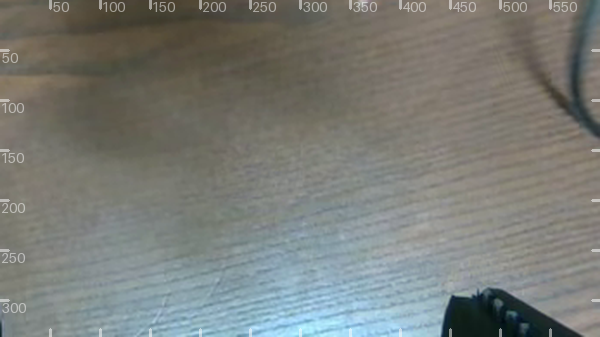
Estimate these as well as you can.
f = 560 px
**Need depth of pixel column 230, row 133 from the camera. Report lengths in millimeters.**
about 240 millimeters

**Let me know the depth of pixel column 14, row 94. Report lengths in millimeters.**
about 228 millimeters

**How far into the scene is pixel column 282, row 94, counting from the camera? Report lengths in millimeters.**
about 243 millimeters

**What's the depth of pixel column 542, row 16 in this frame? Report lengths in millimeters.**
about 258 millimeters

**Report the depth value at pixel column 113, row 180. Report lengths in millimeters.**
about 233 millimeters

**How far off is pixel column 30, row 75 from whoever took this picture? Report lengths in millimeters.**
about 228 millimeters

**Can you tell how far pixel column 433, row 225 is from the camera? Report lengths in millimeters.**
about 251 millimeters

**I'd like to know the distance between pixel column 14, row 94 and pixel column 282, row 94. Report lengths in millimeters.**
about 116 millimeters

